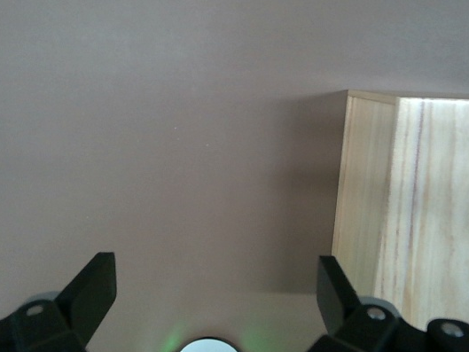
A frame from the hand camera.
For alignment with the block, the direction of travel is right.
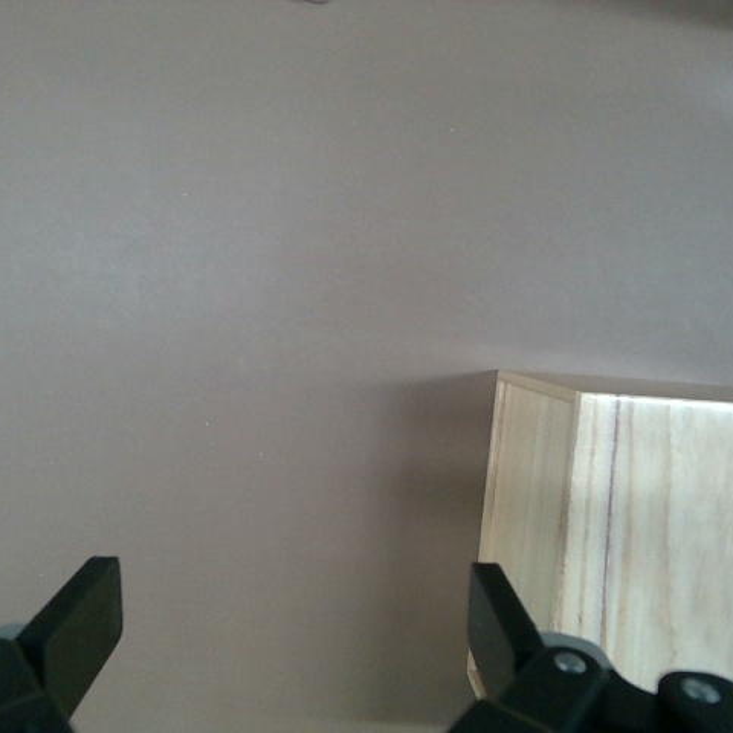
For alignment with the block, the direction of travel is right.
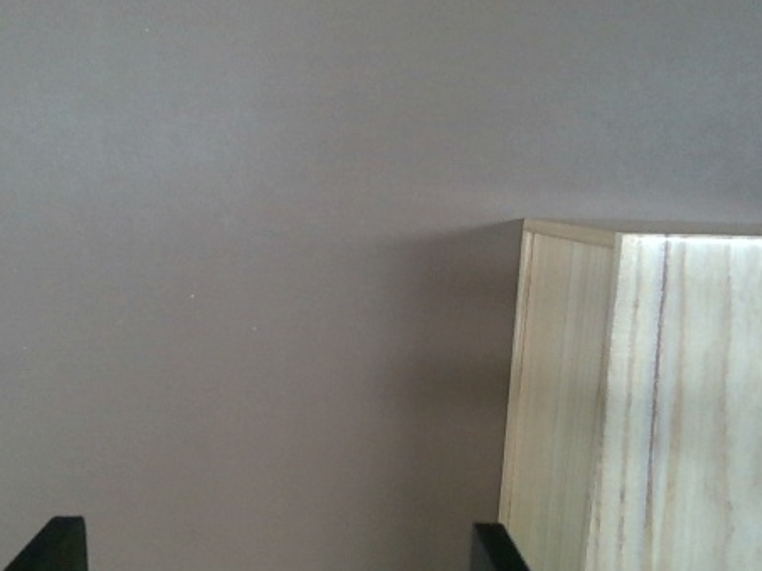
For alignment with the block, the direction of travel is right.
